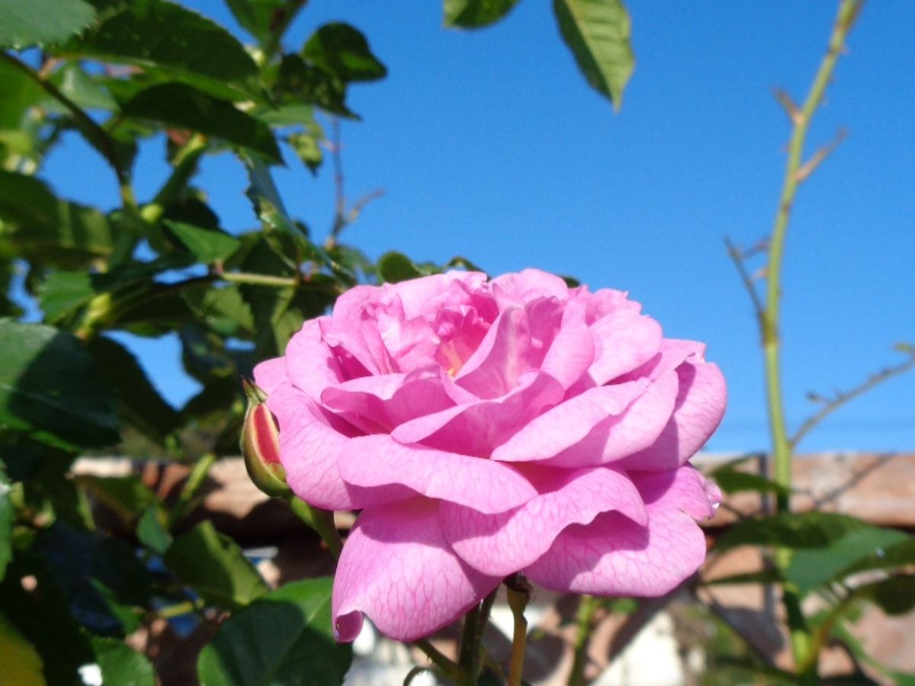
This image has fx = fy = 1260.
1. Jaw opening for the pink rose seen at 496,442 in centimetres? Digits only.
7.2
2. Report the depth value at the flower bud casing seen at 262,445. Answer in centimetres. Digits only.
23.4
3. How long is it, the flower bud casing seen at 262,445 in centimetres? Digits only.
2.2
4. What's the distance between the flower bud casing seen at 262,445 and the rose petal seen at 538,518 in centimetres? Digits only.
5.7
